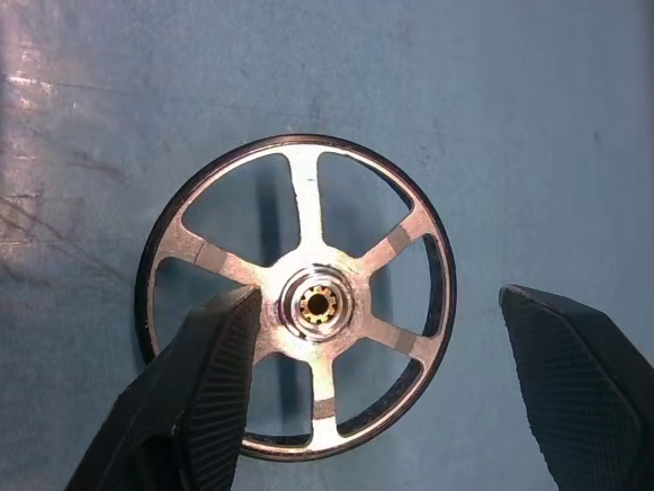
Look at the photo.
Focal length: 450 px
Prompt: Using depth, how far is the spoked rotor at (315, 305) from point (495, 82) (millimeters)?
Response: 173 mm.

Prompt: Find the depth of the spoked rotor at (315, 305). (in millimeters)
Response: 116 mm.

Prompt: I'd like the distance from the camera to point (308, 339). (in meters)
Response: 0.12 m.

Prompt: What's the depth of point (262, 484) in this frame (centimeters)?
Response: 14 cm.

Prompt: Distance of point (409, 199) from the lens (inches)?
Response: 5 in.

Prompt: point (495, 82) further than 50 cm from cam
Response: No.

